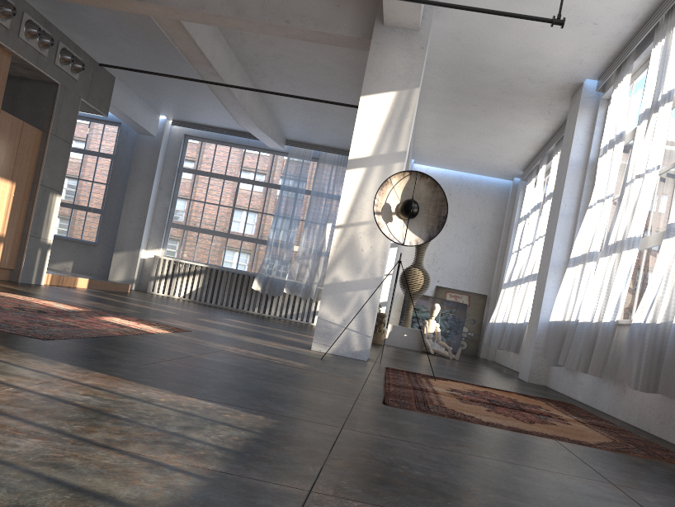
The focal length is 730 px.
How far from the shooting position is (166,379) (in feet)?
11.1

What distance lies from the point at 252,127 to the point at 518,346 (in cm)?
637

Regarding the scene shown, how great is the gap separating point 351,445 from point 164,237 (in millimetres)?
14885

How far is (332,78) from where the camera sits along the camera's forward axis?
1155cm

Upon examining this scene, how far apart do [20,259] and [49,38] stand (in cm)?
287

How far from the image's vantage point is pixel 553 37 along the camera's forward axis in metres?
8.45

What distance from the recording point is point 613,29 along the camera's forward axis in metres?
7.94

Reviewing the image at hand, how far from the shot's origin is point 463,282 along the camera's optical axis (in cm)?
1628

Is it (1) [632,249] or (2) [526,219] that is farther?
(2) [526,219]

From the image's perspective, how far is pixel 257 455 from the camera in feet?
7.13

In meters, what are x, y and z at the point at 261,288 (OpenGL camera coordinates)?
(-1.65, -0.76, -15.80)

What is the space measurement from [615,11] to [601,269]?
2.63 meters

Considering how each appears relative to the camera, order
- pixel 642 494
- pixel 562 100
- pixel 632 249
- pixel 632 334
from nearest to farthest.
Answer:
pixel 642 494 < pixel 632 334 < pixel 632 249 < pixel 562 100

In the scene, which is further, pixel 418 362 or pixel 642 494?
pixel 418 362

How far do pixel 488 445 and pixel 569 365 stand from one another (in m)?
4.33

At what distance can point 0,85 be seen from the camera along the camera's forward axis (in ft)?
28.8

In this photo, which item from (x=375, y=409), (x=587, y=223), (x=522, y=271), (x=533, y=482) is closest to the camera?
(x=533, y=482)

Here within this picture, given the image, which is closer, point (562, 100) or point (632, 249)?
point (632, 249)

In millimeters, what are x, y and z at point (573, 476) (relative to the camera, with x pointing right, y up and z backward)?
(940, -887, -2856)

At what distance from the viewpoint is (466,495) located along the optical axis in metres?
2.16

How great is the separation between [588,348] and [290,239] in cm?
1031

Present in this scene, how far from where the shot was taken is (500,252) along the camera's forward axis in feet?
52.2

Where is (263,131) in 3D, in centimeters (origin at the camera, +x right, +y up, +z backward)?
(-142, 234, -1422)
